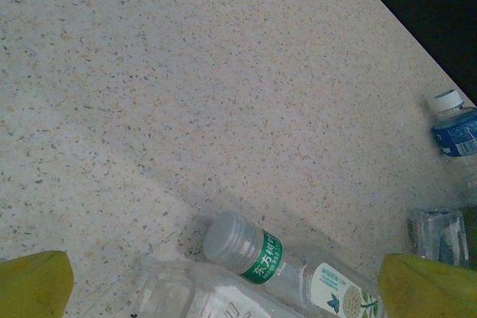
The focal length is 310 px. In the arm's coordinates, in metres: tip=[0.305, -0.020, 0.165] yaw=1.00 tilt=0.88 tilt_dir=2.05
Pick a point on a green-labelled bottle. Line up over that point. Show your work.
Green-labelled bottle: pixel (283, 265)
Going straight down, the gripper lands at: (113, 250)
Offset right in the image: about 0.114 m
Offset up in the image: about -0.010 m
Image right, in the arm's axes = (cos(yaw), sin(yaw)) = (cos(1.00), sin(1.00)) = (0.540, 0.841)
Image up, in the arm's axes = (-sin(yaw), cos(yaw)) = (-0.841, 0.540)
Move = offset right * image right + offset up * image up = 0.114 * (0.540, 0.841) + (-0.010) * (-0.841, 0.540) = (0.070, 0.090) m
Target = tip + move = (0.305, -0.020) + (0.070, 0.090) = (0.375, 0.070) m
Length of the move = sqrt(0.070^2 + 0.090^2) = 0.114 m
Already lined up (within 0.02 m)? 0.114 >= 0.02, so no
